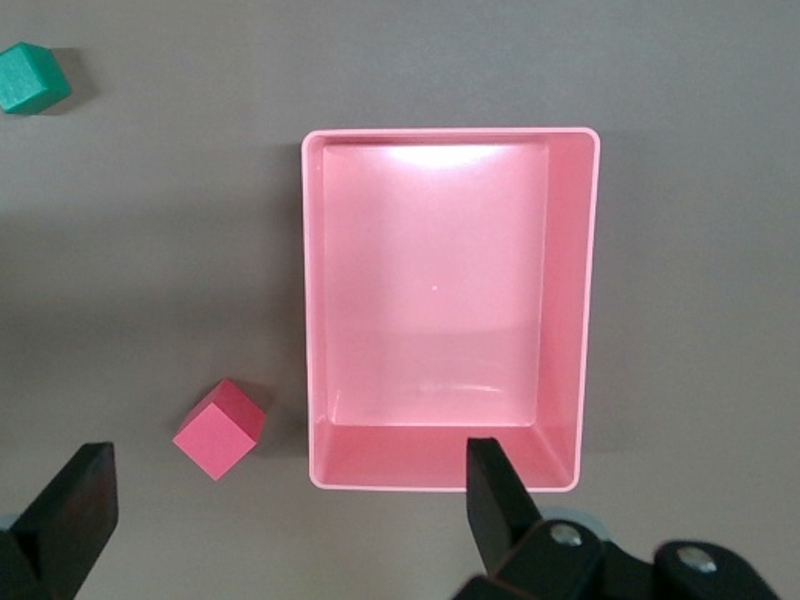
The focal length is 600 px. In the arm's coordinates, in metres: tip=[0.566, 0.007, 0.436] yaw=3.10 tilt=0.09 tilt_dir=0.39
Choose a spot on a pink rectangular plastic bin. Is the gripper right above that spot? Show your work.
Pink rectangular plastic bin: at (448, 237)
Spot straight below the gripper: (352, 225)
Gap right in the picture ≈ 0.095 m
Gap up in the picture ≈ -0.013 m
Picture right, in the arm's axes = (cos(yaw), sin(yaw)) = (cos(3.10), sin(3.10)) = (-0.999, 0.042)
Picture up, in the arm's axes = (-sin(yaw), cos(yaw)) = (-0.042, -0.999)
Move = gap right × picture right + gap up × picture up = 0.095 × (-0.999, 0.042) + (-0.013) × (-0.042, -0.999) = (-0.094, 0.017) m
Goal = tip + move = (0.566, 0.007) + (-0.094, 0.017) = (0.472, 0.024) m
Length of the move = √((-0.094)² + 0.017²) = 0.096 m
Lined up (within 0.02 m)? 0.096 ≥ 0.02, so no
